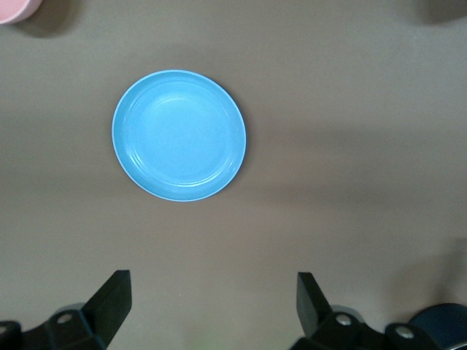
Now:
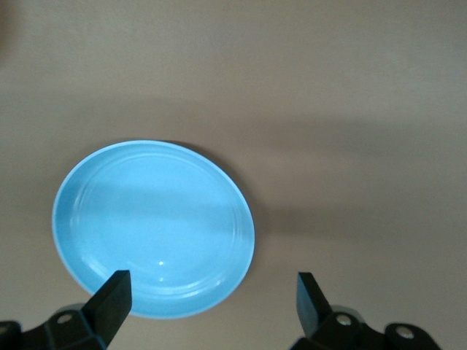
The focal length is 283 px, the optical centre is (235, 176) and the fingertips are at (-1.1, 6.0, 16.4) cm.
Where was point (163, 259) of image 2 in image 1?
[183, 162]
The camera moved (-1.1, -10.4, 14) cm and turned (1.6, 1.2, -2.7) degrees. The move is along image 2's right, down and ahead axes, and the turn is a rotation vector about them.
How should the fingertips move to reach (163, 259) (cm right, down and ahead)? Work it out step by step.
Same point in image 1: (183, 162)
Lens distortion: small
Without the rotation = (183, 162) rotated by (-1.6, -1.2, 2.7) degrees = (177, 167)
Parallax in y = 167 − 259 = -92 px
Pixels from centre = 167 − 176 = -9 px
Depth = (focal length × move down − pixels from centre × move ahead) / parallax = (283 × (-10.4) − (-9) × 14) / (-92) = (-2943.2 − (-126)) / (-92) = -2817.2 / (-92) = 30.6 cm
Right of the camera ≈ -7.7 cm
Down from the camera ≈ 9.1 cm
From the fingertips = (right, down, depth) − fingertips = (-7.7, 9.1, 30.6) − (-1.1, 6.0, 16.4) = (-6.6, 3.1, 14.2) cm
Between the fingers? no
